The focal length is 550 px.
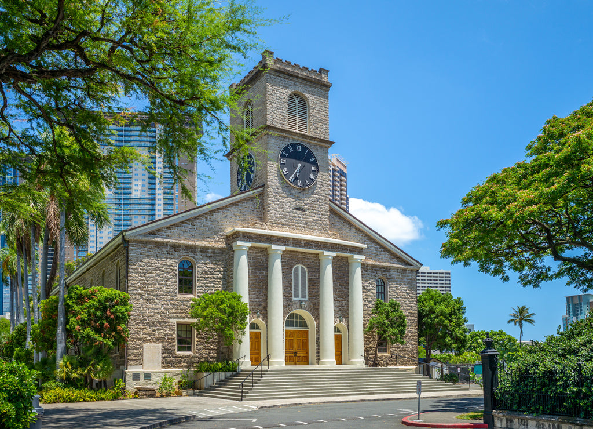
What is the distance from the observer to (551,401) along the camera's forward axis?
1301 centimetres

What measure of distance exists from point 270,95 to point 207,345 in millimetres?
13875

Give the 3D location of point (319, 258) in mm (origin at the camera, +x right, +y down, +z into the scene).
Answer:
(1269, 2426, 30250)

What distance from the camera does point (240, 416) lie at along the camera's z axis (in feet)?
57.1

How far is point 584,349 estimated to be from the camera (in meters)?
13.4

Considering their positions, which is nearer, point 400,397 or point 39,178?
point 39,178

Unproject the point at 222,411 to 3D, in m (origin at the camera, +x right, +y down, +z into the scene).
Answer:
(-2.51, 6.70, 18.53)

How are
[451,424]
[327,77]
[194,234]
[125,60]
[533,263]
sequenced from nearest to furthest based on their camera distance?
[125,60] → [451,424] → [533,263] → [194,234] → [327,77]

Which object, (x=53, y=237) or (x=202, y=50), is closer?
(x=202, y=50)

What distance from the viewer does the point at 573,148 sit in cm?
1524

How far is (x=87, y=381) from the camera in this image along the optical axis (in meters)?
24.6

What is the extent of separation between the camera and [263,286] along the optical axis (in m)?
28.3

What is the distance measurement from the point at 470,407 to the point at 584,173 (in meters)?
9.31

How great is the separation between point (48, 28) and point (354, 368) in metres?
22.2

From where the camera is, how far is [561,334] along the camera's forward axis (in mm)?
15578

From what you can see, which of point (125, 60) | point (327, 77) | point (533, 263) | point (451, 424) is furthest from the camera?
point (327, 77)

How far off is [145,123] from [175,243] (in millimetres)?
12402

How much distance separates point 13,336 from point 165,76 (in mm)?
30907

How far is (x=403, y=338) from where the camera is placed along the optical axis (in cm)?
3234

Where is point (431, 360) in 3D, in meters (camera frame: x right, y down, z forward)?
(9.84, 10.59, 39.66)

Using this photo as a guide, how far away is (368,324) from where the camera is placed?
3117 cm

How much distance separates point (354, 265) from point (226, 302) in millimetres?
8978

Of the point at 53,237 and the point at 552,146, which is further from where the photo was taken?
the point at 53,237
